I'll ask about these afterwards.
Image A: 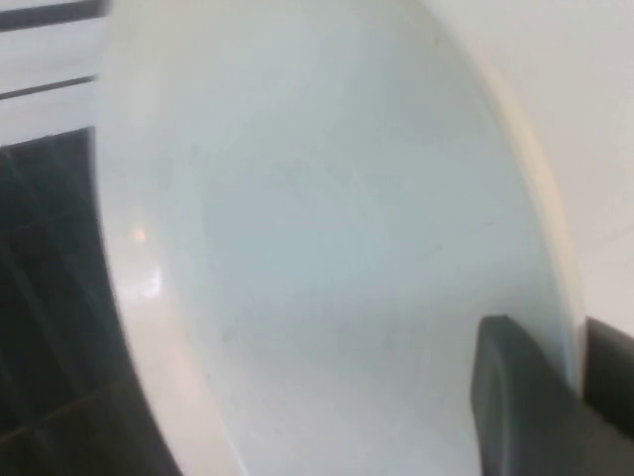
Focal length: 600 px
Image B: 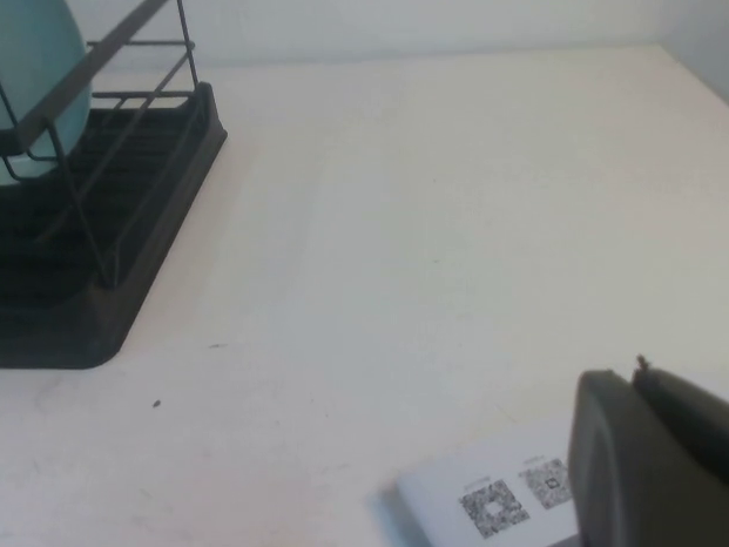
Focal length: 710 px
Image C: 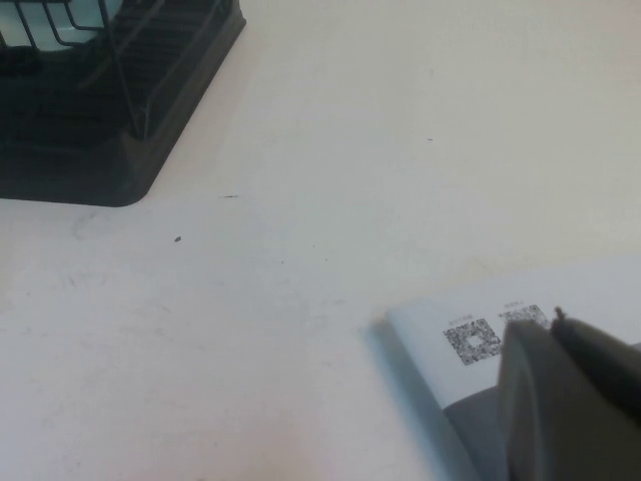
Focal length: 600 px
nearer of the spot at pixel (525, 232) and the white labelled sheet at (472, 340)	The white labelled sheet at (472, 340)
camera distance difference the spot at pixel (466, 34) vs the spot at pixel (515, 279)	251 mm
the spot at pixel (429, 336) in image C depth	259 mm
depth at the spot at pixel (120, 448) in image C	241 mm
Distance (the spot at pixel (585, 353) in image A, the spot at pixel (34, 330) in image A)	347 mm
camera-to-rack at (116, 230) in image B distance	388 mm
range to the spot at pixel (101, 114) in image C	356 mm
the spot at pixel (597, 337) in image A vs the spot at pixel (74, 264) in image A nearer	The spot at pixel (597, 337) in image A
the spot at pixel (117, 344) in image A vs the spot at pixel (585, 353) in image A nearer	The spot at pixel (585, 353) in image A
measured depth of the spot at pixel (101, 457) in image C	239 mm
